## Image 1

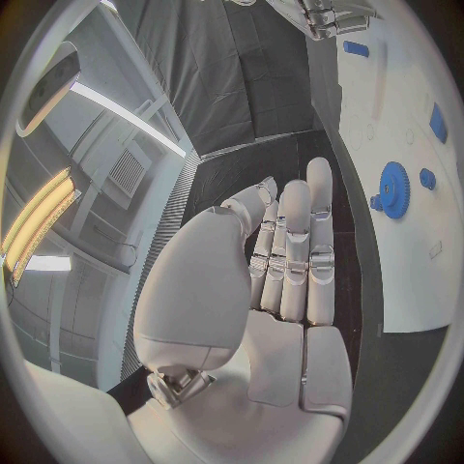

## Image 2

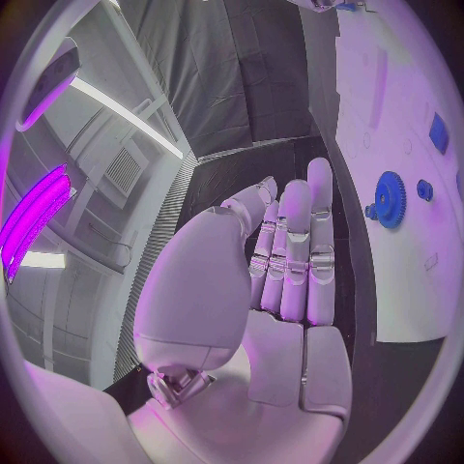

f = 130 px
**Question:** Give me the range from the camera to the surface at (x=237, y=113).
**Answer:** 1001 mm.

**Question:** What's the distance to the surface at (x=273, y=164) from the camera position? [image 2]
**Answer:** 1025 mm.

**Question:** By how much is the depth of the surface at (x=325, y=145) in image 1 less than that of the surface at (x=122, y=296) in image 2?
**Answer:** 380 mm.

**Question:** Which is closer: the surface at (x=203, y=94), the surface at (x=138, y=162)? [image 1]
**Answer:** The surface at (x=203, y=94).

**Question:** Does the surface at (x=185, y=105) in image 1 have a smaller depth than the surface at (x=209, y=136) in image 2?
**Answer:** Yep.

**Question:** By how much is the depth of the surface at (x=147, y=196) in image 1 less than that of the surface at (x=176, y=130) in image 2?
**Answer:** 328 mm.

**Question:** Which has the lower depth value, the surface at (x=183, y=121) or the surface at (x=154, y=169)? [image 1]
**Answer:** The surface at (x=183, y=121).

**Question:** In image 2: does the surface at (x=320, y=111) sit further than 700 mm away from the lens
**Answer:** Nope.

